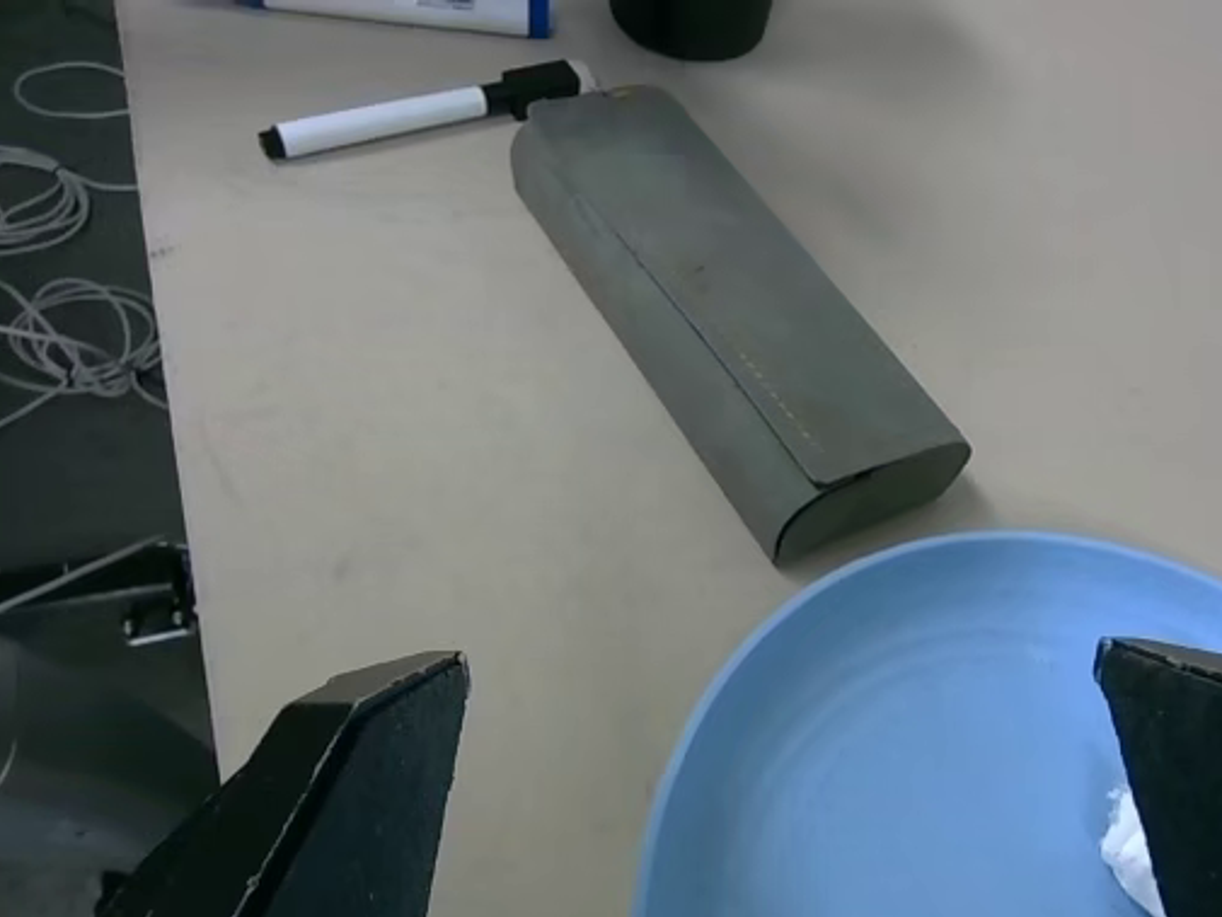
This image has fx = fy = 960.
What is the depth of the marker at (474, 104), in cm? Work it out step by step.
Physical size ≈ 10.8 cm
Endpoints: (267, 152), (592, 77)
Size in the image = √((592 − 267)² + (152 − 77)²) = 334 px
Distance = focal length × physical size ÷ size in the image = 960 × 10.8 ÷ 334 = 31.0 cm
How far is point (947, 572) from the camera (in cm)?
20.4
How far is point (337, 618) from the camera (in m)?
0.203
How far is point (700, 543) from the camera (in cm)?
22.8
